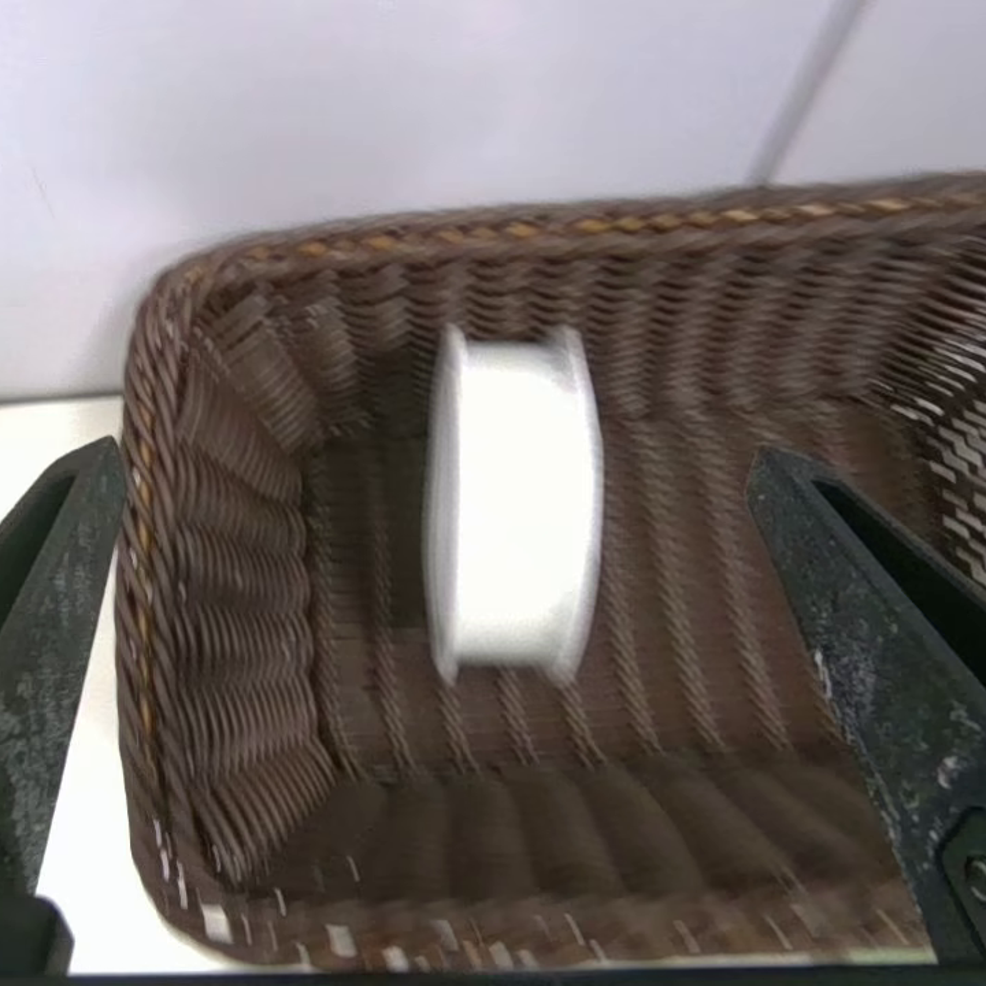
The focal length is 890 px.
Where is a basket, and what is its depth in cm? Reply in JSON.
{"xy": [212, 618], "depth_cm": 26.1}
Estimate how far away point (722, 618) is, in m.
0.312
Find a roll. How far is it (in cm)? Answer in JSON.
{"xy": [514, 521], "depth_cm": 23.2}
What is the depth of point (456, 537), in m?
0.236
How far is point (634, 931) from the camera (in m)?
0.207
